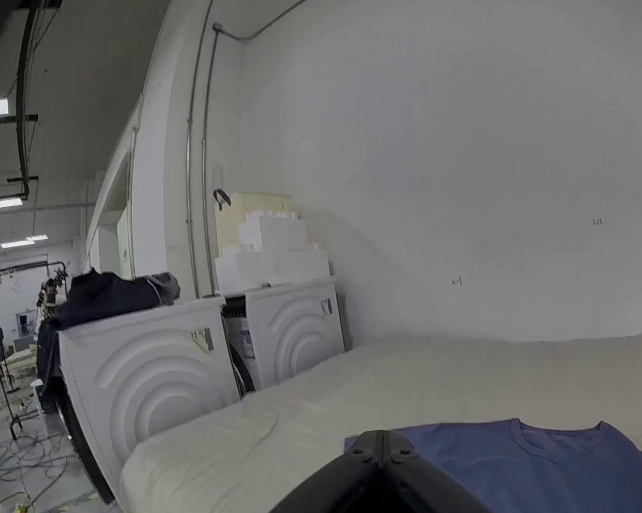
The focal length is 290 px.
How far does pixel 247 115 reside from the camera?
2.17 metres

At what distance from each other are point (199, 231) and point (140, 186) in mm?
708

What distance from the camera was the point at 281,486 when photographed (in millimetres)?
403

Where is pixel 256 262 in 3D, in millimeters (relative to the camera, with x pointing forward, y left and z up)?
(1188, 261, -20)

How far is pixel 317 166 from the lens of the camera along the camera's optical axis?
171.5cm

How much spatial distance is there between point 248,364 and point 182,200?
126.0 cm

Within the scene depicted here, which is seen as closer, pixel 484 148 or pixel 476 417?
pixel 476 417

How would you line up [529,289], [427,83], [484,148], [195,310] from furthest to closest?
[427,83]
[484,148]
[529,289]
[195,310]

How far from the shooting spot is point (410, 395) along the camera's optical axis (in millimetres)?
672

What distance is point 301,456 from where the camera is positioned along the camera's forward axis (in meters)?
0.49

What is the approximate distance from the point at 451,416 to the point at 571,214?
0.95 m

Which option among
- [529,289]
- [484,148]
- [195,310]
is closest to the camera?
[195,310]

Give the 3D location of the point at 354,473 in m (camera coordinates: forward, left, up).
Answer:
(0.069, -0.007, -0.062)

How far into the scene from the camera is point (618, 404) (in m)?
0.32

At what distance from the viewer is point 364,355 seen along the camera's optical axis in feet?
3.65

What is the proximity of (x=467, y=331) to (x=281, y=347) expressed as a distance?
0.81 m

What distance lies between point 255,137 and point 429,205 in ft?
4.72

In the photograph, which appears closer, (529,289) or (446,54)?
(529,289)

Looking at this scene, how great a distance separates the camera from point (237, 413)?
720 mm

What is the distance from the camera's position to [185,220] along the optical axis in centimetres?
182.3

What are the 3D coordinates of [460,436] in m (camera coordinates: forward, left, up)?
(0.434, -0.253, -0.338)

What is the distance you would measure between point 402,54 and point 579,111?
3.098ft
